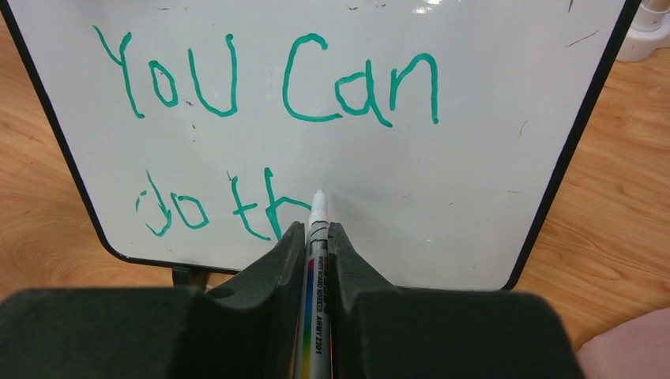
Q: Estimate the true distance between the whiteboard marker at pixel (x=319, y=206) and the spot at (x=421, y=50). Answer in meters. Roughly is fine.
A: about 0.10 meters
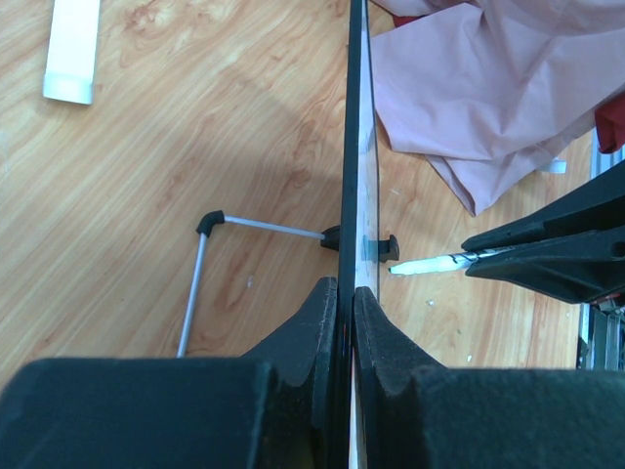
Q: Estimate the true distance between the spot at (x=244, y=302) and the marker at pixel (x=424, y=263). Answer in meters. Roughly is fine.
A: about 0.14 meters
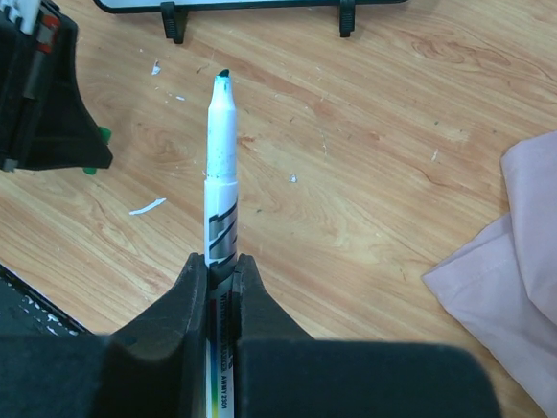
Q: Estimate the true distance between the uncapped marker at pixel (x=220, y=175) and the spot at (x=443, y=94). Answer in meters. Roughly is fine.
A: about 0.31 meters
